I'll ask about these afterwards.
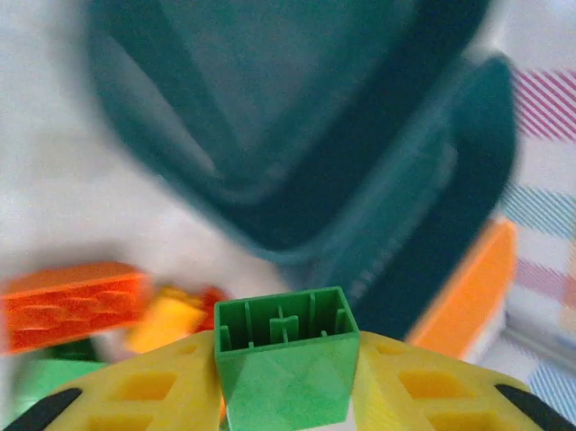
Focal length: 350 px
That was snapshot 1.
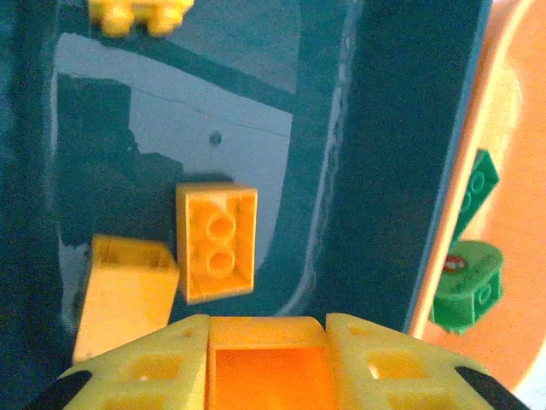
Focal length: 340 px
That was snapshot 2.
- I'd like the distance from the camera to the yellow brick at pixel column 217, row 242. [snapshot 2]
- 145 millimetres.
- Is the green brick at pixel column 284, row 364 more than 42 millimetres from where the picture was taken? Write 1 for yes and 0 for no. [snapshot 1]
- 1
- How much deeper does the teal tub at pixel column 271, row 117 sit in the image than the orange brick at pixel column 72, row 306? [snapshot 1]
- 53 millimetres more distance.
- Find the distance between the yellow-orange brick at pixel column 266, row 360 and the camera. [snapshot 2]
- It's about 86 millimetres away.
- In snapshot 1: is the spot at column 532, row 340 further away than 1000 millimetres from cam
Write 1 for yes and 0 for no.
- 0
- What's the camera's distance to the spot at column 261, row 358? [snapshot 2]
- Close to 86 millimetres.
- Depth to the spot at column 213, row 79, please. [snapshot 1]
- Roughly 197 millimetres from the viewpoint.
